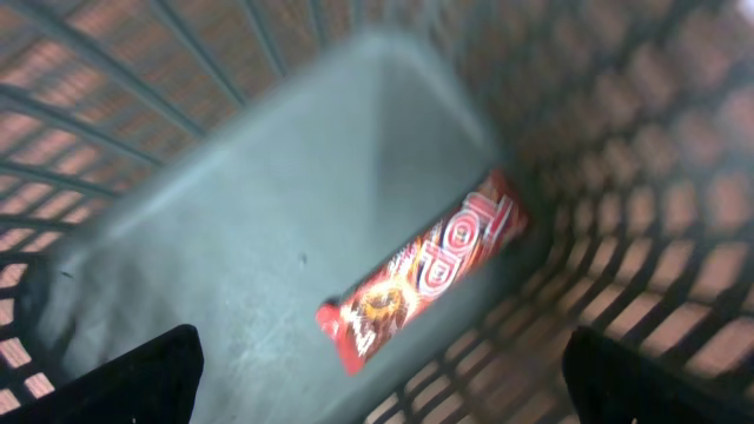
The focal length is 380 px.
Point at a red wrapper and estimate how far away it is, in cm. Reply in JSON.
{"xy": [477, 227], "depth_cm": 28.4}
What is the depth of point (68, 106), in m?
0.178
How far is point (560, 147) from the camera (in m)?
0.255
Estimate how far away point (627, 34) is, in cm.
17.0
